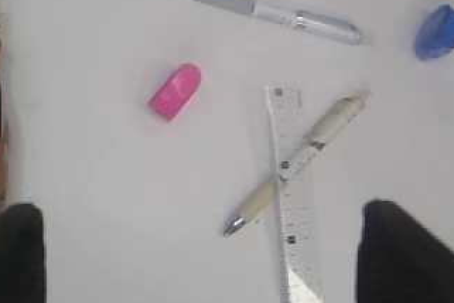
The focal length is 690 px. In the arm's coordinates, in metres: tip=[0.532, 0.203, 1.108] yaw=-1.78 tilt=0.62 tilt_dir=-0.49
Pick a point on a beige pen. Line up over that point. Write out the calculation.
Beige pen: at (348, 106)
Where the gripper would land: (91, 229)
Gap right in the image ~ 0.176 m
Gap up in the image ~ 0.086 m
Image right, in the arm's axes = (cos(yaw), sin(yaw)) = (cos(-1.78), sin(-1.78)) = (-0.208, -0.978)
Image up, in the arm's axes = (-sin(yaw), cos(yaw)) = (0.978, -0.208)
Move = gap right * image right + gap up * image up = 0.176 * (-0.208, -0.978) + 0.086 * (0.978, -0.208) = (0.047, -0.190) m
New position = tip + move = (0.532, 0.203) + (0.047, -0.190) = (0.579, 0.013) m
Distance to move = sqrt(0.047**2 + (-0.190)**2) = 0.196 m
Lined up already (within 0.02 m)? 0.196 >= 0.02, so no
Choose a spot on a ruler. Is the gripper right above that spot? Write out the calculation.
Ruler: at (300, 269)
Where the gripper would land: (91, 229)
Gap right in the image ~ 0.139 m
Gap up in the image ~ -0.024 m
Image right, in the arm's axes = (cos(yaw), sin(yaw)) = (cos(-1.78), sin(-1.78)) = (-0.208, -0.978)
Image up, in the arm's axes = (-sin(yaw), cos(yaw)) = (0.978, -0.208)
Move = gap right * image right + gap up * image up = 0.139 * (-0.208, -0.978) + (-0.024) * (0.978, -0.208) = (-0.052, -0.131) m
New position = tip + move = (0.532, 0.203) + (-0.052, -0.131) = (0.480, 0.072) m
Distance to move = sqrt((-0.052)**2 + (-0.131)**2) = 0.141 m
Lined up (within 0.02 m)? 0.141 >= 0.02, so no
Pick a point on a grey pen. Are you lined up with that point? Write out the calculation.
Grey pen: at (320, 24)
Where the gripper would land: (91, 229)
Gap right in the image ~ 0.158 m
Gap up in the image ~ 0.146 m
Image right, in the arm's axes = (cos(yaw), sin(yaw)) = (cos(-1.78), sin(-1.78)) = (-0.208, -0.978)
Image up, in the arm's axes = (-sin(yaw), cos(yaw)) = (0.978, -0.208)
Move = gap right * image right + gap up * image up = 0.158 * (-0.208, -0.978) + 0.146 * (0.978, -0.208) = (0.110, -0.185) m
New position = tip + move = (0.532, 0.203) + (0.110, -0.185) = (0.642, 0.018) m
Distance to move = sqrt(0.110**2 + (-0.185)**2) = 0.215 m
Lined up (within 0.02 m)? 0.215 >= 0.02, so no
